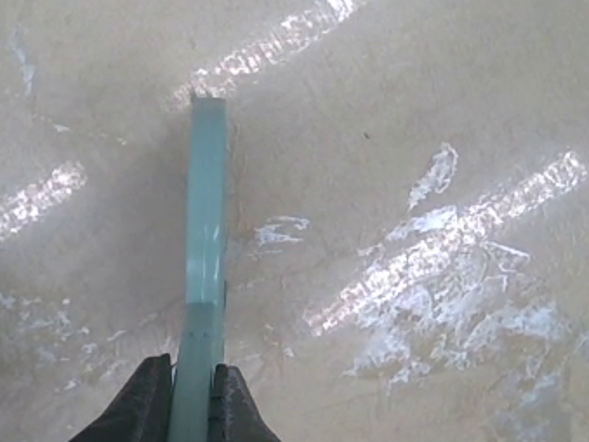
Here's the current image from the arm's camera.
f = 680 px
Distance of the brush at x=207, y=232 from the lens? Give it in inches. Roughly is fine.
around 7 inches

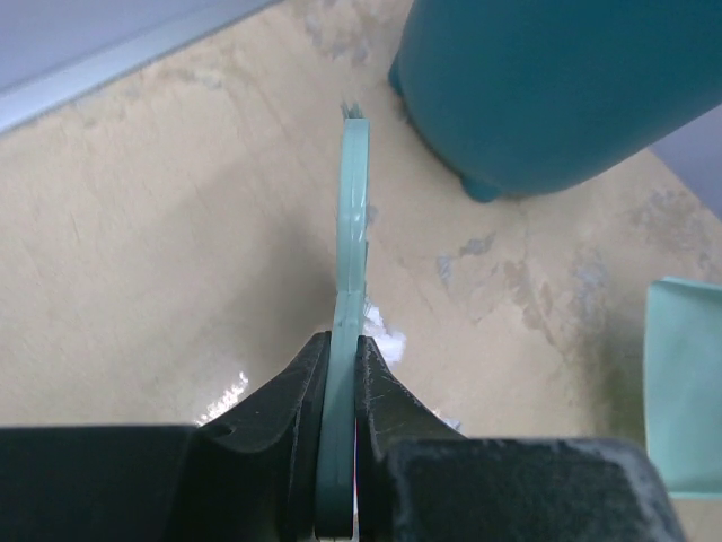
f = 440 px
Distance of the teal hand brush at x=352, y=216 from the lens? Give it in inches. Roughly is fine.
around 6 inches

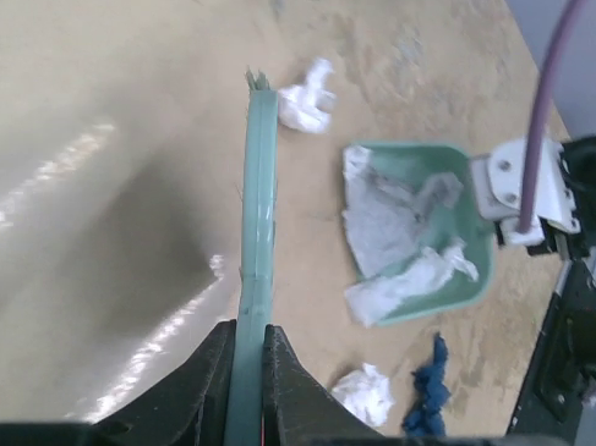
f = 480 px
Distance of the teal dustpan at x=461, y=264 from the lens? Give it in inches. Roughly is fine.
around 17 inches

